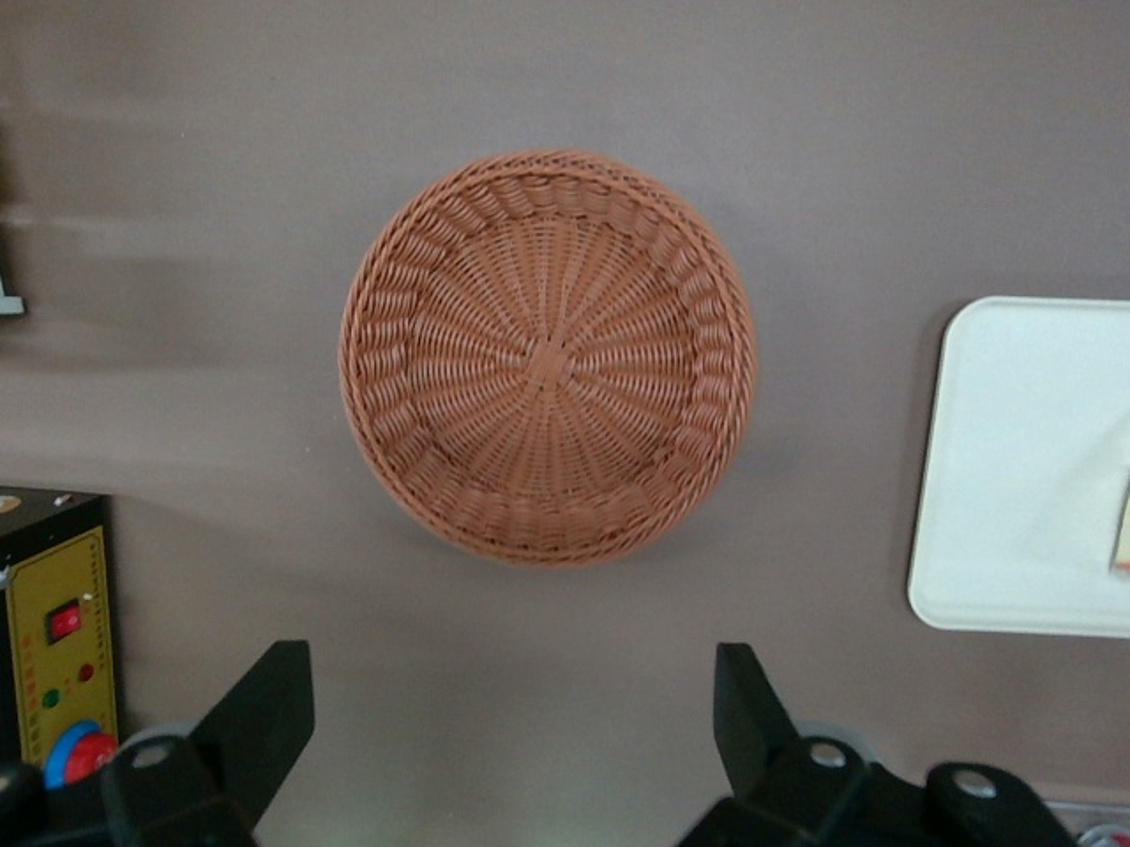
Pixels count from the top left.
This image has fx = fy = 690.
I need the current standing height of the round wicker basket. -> 6.0 cm
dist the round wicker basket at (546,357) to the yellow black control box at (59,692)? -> 45.5 cm
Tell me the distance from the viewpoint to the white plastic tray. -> 53.4 cm
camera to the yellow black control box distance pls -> 52.4 cm
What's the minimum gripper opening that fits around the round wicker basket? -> 29.0 cm
